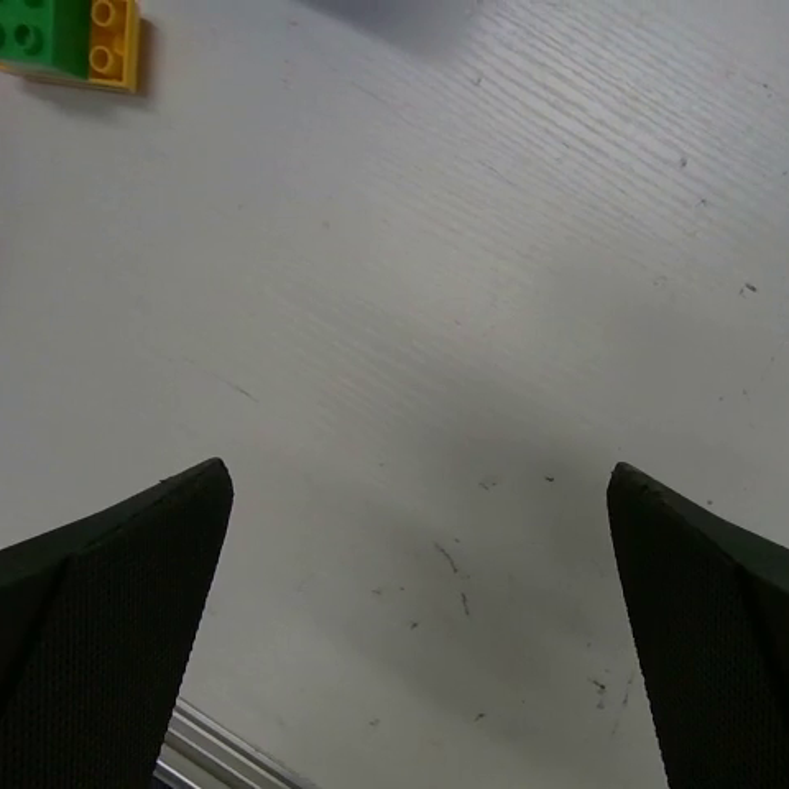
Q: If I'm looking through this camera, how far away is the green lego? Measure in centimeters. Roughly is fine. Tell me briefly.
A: The depth is 23 cm.
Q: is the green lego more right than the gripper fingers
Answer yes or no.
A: No
